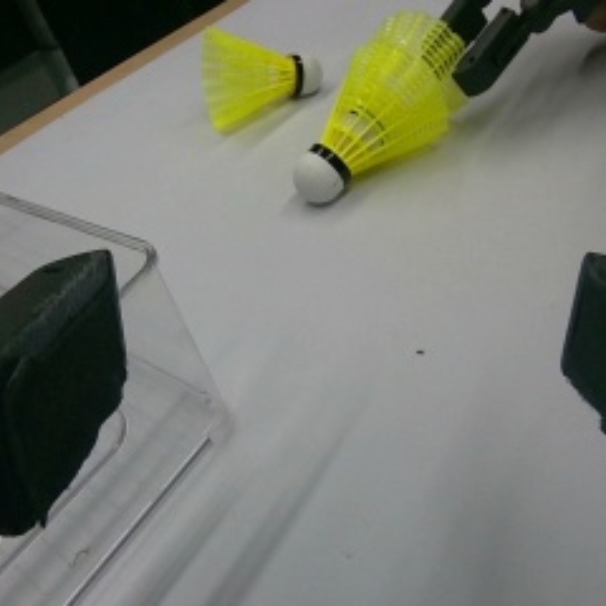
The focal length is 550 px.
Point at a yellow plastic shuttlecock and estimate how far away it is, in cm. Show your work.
Position in the image: (258, 77)
Edges: (203, 79), (319, 79)
Apparent span = 319 − 203 = 116 px
Real span ≈ 8.0 cm
Distance from the camera = focal length × real span ÷ apparent span = 550 × 8.0 ÷ 116 = 37.9 cm
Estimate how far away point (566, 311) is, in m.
0.205
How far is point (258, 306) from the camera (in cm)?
24.3
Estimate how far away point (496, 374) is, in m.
0.191
